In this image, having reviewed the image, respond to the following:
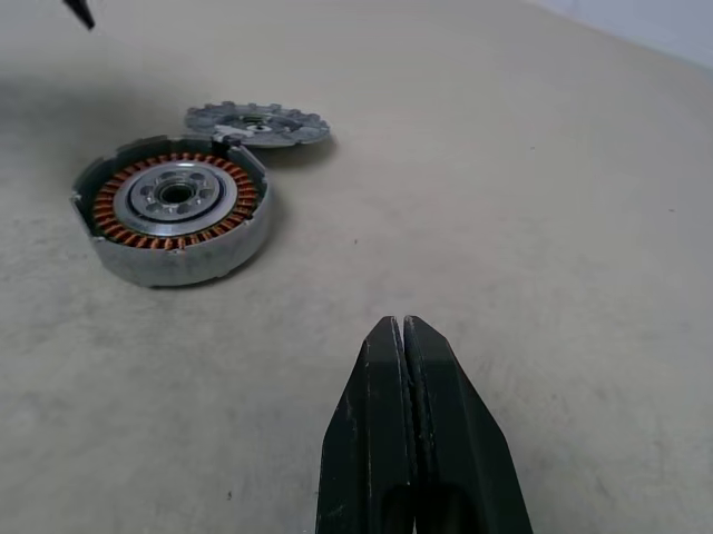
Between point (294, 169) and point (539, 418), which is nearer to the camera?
point (539, 418)

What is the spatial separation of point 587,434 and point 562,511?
30mm

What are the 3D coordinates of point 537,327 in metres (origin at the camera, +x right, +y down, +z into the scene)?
(0.078, 0.025, 0.183)

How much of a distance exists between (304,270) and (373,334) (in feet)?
0.355

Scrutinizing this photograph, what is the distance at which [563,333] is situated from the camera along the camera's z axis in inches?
7.16

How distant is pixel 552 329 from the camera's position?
0.183 meters

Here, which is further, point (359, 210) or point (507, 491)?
point (359, 210)

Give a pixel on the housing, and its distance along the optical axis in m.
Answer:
(176, 223), 0.181 m

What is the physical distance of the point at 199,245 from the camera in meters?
0.172

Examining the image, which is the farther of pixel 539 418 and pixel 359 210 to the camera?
pixel 359 210

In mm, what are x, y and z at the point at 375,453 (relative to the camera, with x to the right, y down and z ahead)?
(4, 27, 63)

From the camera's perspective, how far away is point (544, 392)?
0.532 feet

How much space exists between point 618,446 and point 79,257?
223 millimetres

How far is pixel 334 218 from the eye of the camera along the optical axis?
0.218 metres

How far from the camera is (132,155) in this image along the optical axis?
0.209 meters

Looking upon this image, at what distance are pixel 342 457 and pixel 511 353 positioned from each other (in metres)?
0.128

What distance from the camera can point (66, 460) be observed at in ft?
0.428

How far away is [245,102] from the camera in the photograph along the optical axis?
29.1 centimetres
